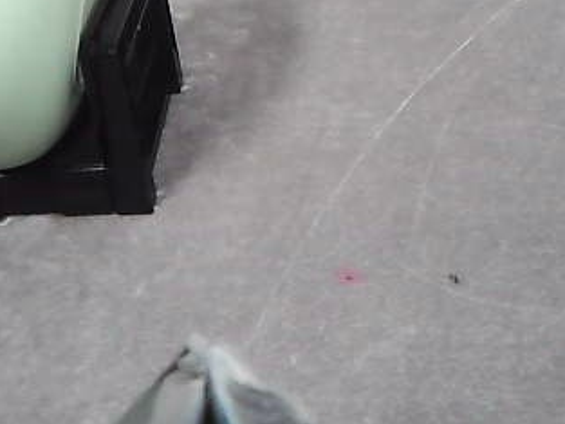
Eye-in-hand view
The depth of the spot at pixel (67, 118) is 32 cm.
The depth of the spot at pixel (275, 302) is 30 cm.
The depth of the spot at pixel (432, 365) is 27 cm.
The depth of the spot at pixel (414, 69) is 42 cm.
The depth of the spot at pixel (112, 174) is 34 cm.
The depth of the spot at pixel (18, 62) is 27 cm.
